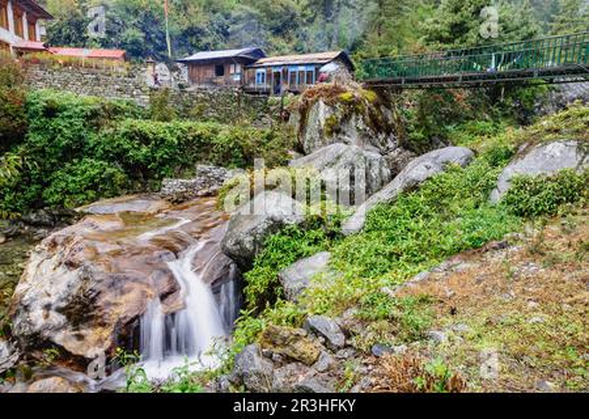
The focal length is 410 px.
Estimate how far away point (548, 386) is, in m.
4.545
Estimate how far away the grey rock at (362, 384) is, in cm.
472.7
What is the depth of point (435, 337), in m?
5.586
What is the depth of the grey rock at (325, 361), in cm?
525.8
